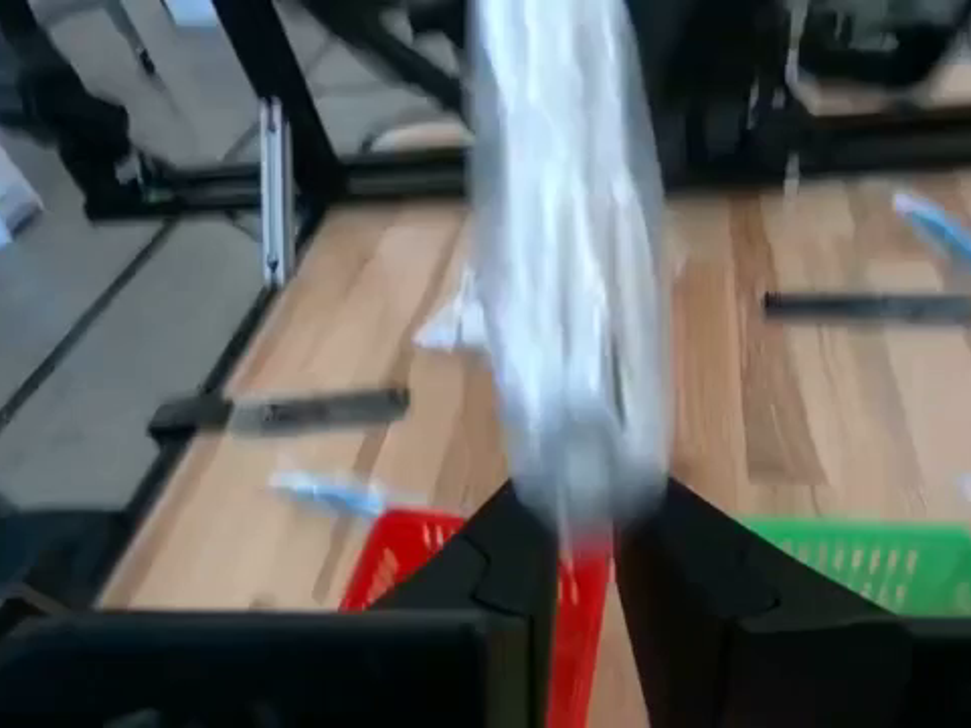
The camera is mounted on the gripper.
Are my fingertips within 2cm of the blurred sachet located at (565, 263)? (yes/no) No
